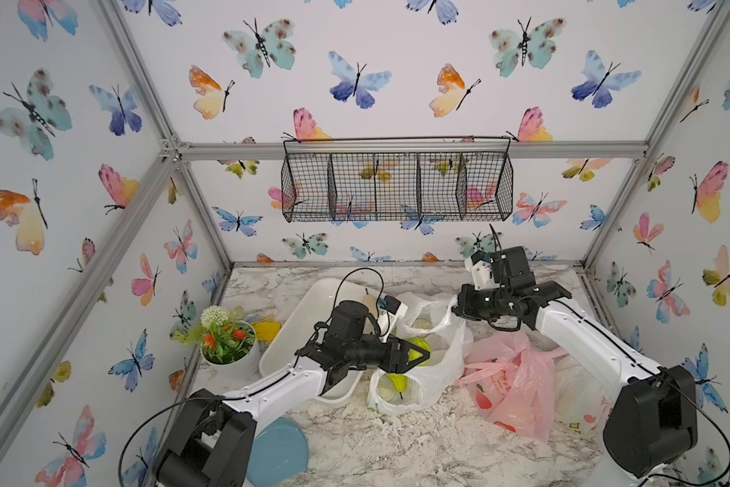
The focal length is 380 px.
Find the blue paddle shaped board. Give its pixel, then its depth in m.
(289, 448), 0.862 m
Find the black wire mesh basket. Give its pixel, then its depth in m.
(314, 180), 0.998 m
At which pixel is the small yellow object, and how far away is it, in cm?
(265, 331), 110.2 cm
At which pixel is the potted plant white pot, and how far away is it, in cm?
(223, 336), 85.6 cm
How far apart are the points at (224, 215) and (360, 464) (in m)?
0.798
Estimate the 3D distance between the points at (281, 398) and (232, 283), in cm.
76.3
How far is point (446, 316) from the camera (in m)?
0.758
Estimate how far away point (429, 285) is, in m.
1.191
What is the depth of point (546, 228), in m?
1.170
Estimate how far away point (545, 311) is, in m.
0.603
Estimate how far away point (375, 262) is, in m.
1.274
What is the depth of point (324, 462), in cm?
84.8
